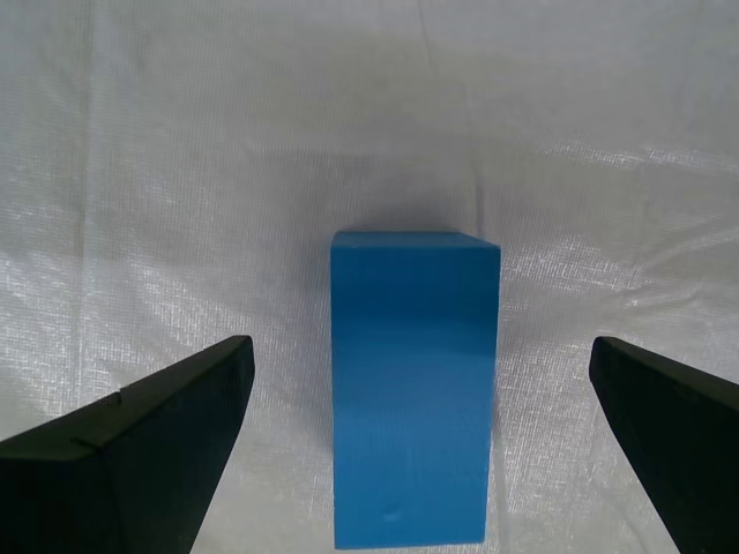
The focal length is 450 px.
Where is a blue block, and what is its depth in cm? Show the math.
Position in the image: (413, 294)
Endpoints: (333, 390), (492, 390)
Apparent size = 492 − 333 = 159 px
Actual size ≈ 3.9 cm
Depth = focal length × actual size ÷ apparent size = 450 × 3.9 ÷ 159 = 11.0 cm
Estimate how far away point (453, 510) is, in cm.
11.7
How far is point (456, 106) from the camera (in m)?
0.134
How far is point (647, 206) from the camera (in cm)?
14.4
